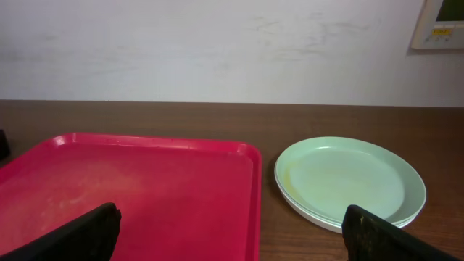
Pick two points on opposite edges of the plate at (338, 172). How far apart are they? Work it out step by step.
Real size ≈ 18.6 cm
Opposite edges: (277, 182), (423, 182)
Size in the image = 423 − 277 = 146 px
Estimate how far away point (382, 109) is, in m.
0.58
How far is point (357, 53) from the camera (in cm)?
54.0
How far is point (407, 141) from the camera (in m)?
0.45
